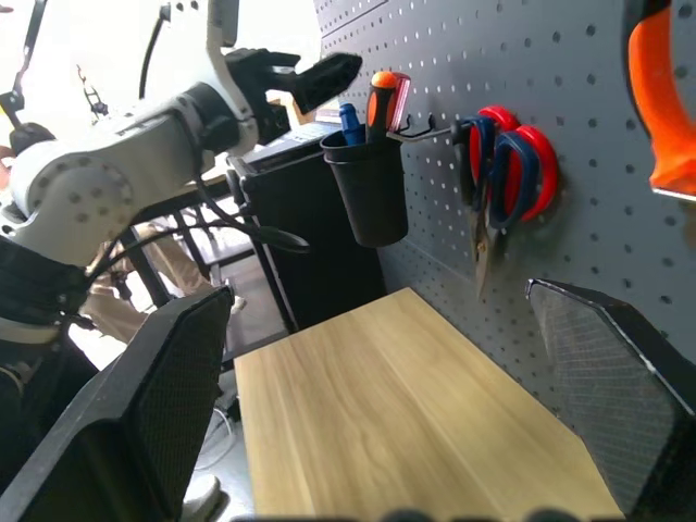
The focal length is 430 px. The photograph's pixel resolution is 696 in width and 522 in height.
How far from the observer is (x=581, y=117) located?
0.785 feet

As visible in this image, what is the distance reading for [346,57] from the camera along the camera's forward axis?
33.4cm

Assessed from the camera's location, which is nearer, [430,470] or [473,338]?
[430,470]

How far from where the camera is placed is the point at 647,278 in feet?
0.780

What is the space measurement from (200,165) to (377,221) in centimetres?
20.3

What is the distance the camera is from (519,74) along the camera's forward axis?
0.892 feet

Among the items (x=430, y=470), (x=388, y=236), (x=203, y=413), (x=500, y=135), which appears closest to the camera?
(x=203, y=413)

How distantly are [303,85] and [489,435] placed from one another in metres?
0.346

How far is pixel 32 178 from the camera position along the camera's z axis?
0.231 meters

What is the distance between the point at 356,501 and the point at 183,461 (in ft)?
1.167

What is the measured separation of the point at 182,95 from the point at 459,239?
0.291m

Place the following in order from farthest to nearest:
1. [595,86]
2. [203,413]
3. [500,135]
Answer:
1. [500,135]
2. [595,86]
3. [203,413]

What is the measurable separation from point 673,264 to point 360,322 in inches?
16.91

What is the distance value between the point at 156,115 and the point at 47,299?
13.4 centimetres

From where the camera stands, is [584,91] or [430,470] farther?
[430,470]

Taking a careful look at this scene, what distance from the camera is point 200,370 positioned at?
0.083 meters

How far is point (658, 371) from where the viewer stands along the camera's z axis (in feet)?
0.207

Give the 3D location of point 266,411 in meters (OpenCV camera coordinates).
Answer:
(-0.090, 0.176, 0.509)

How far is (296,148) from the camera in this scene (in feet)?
2.648

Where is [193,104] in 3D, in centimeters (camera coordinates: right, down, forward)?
(-9.6, -10.1, 27.3)

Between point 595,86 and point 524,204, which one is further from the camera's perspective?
point 524,204

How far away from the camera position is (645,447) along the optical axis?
0.214 ft

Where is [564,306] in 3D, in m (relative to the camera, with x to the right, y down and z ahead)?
(0.046, 0.009, 0.089)
